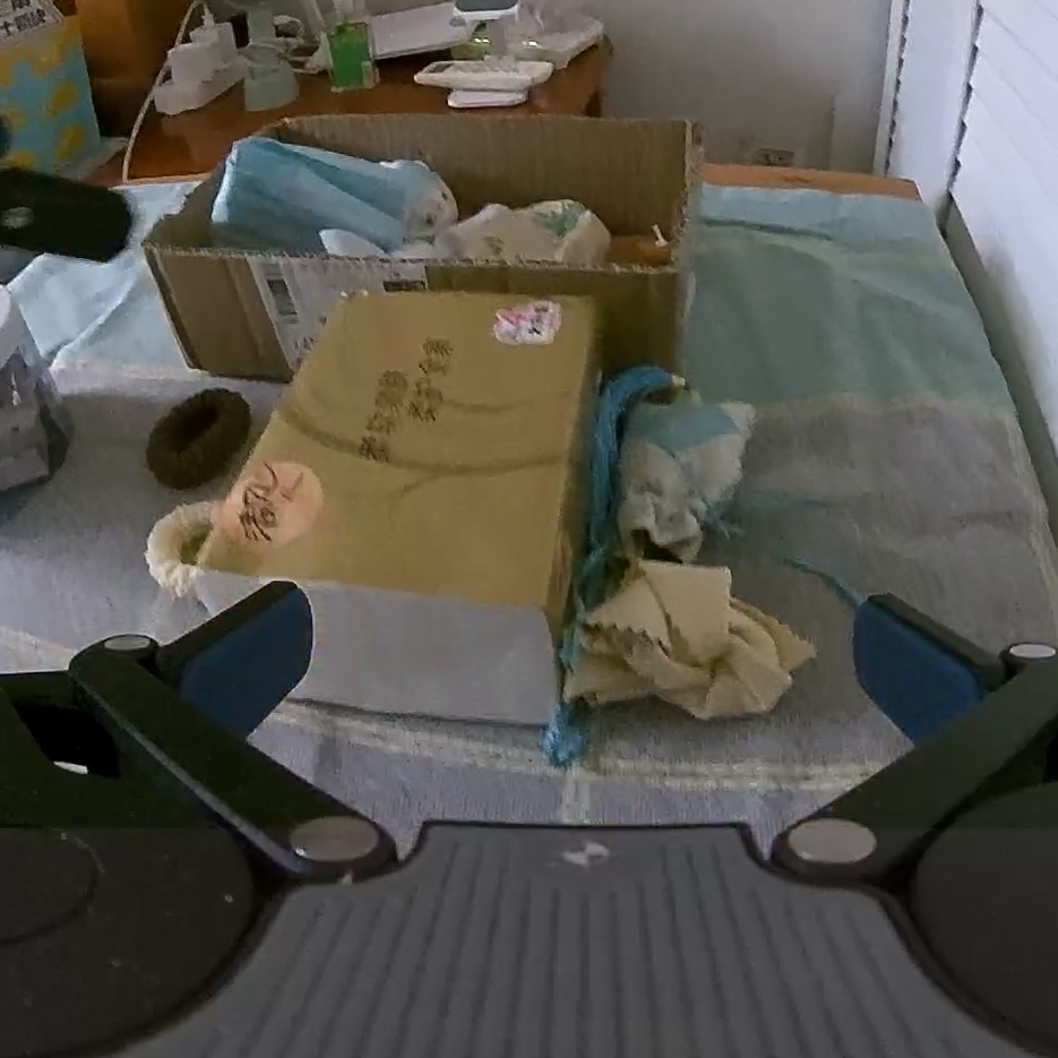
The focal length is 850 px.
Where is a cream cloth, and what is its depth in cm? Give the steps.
Position in the image: (673, 633)
Endpoints: (684, 709), (703, 566)
Size in pixels = √((703 - 684)² + (709 - 566)²) = 144 px
True size ≈ 4.0 cm
Distance = focal length · true size / size in pixels = 850 · 4.0 / 144 = 23.6 cm
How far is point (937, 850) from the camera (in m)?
0.052
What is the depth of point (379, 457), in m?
0.225
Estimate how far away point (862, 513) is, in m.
0.269
